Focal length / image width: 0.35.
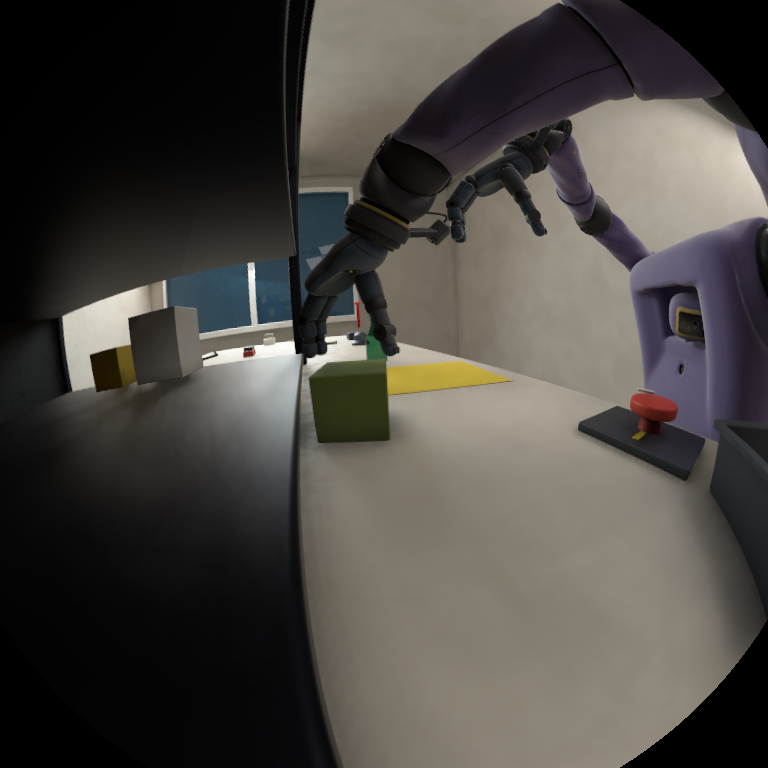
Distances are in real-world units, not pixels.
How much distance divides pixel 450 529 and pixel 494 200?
140.96 inches

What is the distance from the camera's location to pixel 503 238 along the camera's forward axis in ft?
8.619

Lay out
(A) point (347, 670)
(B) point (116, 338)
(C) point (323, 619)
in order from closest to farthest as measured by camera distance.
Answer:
(A) point (347, 670)
(C) point (323, 619)
(B) point (116, 338)

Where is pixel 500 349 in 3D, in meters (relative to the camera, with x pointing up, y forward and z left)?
(0.422, 3.094, -1.424)

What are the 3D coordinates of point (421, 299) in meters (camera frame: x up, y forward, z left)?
(1.197, 3.698, -0.531)

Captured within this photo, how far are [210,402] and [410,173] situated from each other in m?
0.367

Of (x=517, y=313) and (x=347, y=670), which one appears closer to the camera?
(x=347, y=670)

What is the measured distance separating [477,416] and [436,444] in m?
0.094

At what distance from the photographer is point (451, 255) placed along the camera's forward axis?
3.670 m

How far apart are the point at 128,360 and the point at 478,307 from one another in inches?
142.65

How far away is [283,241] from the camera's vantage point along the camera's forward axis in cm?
56.6

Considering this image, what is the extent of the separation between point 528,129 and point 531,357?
2.905m

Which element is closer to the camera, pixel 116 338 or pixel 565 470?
pixel 565 470

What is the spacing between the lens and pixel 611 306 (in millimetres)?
1563

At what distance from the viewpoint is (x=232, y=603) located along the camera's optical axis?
66 mm

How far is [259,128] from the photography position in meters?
0.161

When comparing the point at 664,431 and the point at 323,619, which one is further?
the point at 664,431

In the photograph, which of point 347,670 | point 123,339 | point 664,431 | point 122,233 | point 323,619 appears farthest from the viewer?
point 123,339

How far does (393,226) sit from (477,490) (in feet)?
0.735

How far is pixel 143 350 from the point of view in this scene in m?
0.443

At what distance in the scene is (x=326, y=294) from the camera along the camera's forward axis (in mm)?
282

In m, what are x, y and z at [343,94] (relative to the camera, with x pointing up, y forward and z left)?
(2.482, 1.351, 0.347)

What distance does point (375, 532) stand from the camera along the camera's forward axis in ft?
0.512
